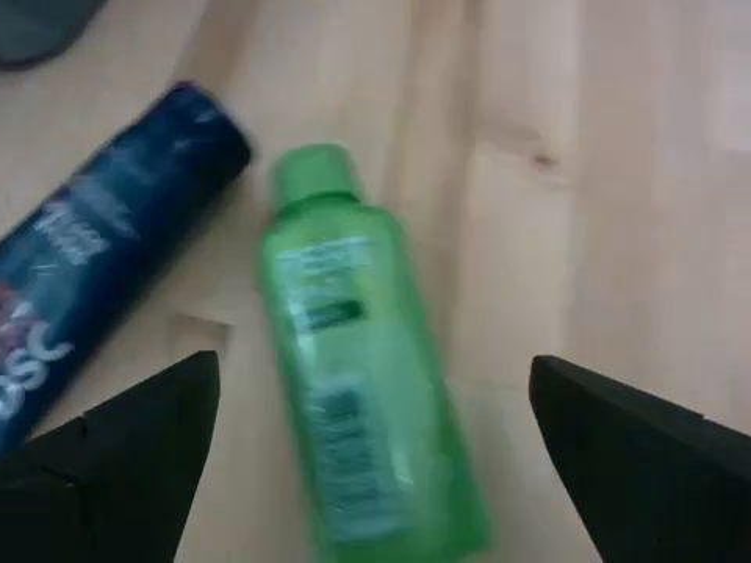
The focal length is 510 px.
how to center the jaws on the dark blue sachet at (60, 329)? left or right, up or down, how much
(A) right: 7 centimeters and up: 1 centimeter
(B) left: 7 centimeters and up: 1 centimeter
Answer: (B)
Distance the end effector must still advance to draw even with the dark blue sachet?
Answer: 1 centimeter
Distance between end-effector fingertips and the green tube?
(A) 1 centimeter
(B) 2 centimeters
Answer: (A)
